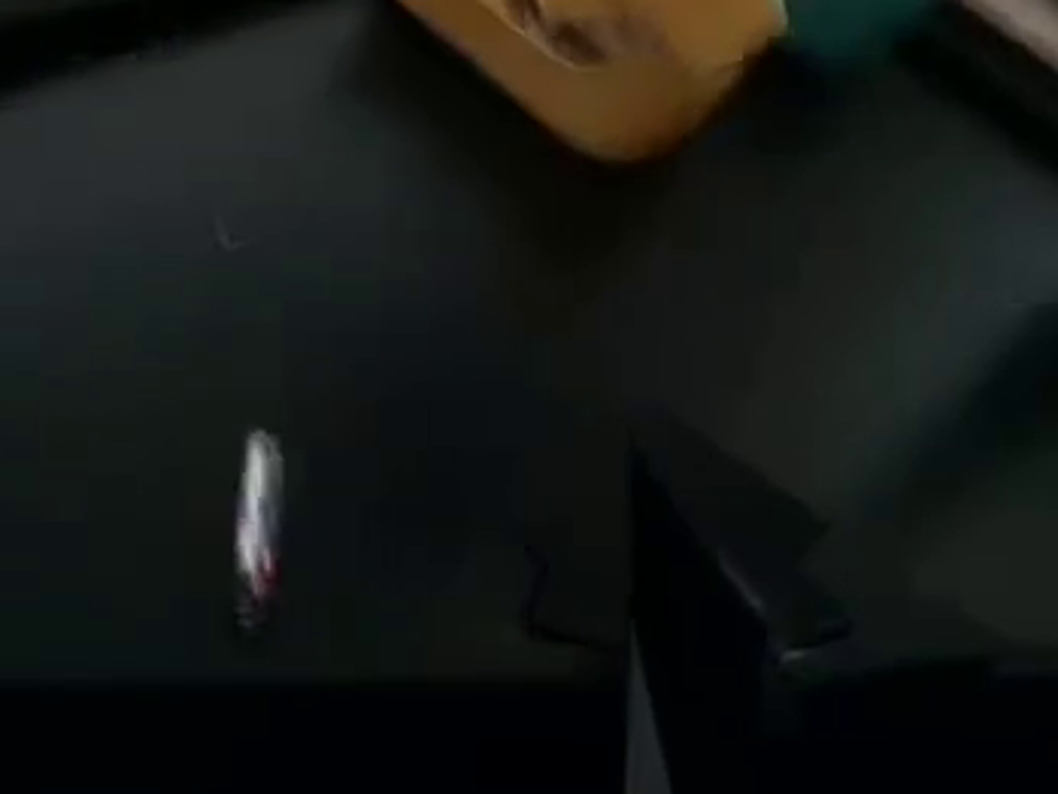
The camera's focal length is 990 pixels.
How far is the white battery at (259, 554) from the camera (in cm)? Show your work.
True size ≈ 5.2 cm
Opposite edges: (259, 428), (259, 631)
Size in pixels = 631 − 428 = 203 px
Distance = focal length × true size / size in pixels = 990 × 5.2 / 203 = 25.4 cm
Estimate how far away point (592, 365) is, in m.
0.309
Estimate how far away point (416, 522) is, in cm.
25.3
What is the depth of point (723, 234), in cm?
37.5
